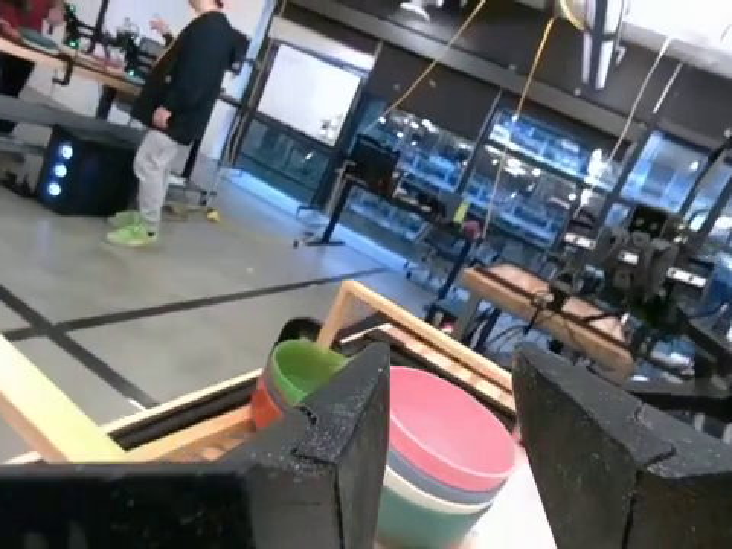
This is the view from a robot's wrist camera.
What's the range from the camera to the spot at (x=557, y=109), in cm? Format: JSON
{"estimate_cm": 427.3}

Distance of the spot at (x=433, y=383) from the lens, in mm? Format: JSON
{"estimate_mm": 517}

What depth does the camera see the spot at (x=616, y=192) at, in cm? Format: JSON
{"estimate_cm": 412.6}

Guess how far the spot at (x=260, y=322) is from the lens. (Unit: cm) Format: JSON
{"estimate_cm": 292.6}

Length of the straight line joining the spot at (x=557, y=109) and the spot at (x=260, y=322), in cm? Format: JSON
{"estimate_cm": 320.4}

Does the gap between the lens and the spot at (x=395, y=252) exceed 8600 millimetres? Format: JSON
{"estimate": false}

